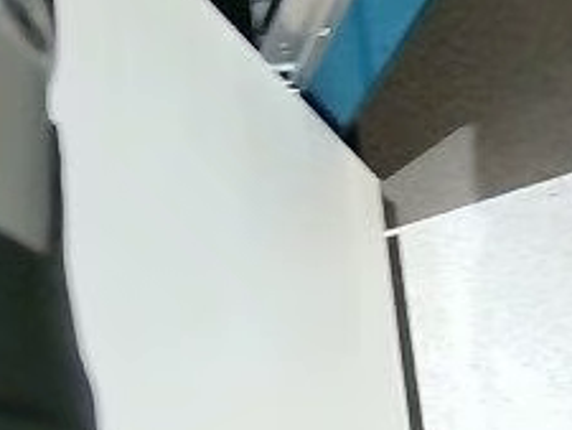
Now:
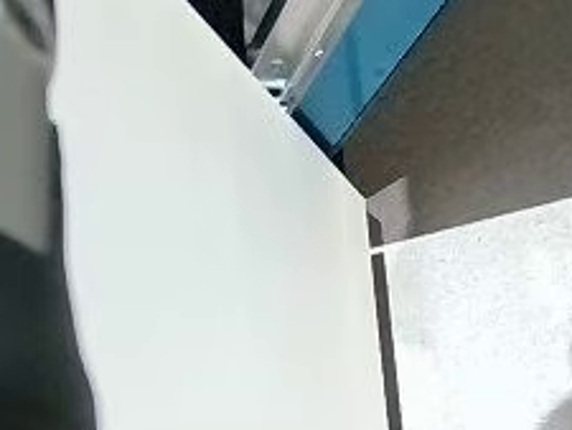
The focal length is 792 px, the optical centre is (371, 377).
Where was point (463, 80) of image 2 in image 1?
[473, 58]
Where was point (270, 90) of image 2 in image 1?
[281, 73]
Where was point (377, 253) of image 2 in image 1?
[392, 235]
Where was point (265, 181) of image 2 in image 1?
[276, 161]
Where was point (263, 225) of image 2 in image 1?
[275, 203]
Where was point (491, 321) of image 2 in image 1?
[507, 295]
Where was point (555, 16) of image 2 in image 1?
out of view
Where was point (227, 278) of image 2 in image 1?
[241, 254]
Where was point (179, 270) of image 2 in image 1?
[193, 245]
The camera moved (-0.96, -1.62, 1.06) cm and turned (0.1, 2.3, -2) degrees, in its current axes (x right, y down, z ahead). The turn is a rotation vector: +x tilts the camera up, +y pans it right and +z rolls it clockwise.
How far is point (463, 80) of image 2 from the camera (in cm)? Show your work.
Same point in image 1: (473, 58)
Lens distortion: too large to triangulate
Depth ≈ 68.2 cm
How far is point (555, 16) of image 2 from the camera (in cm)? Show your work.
Same point in image 1: out of view, so can't triangulate
Depth ≈ 67.1 cm
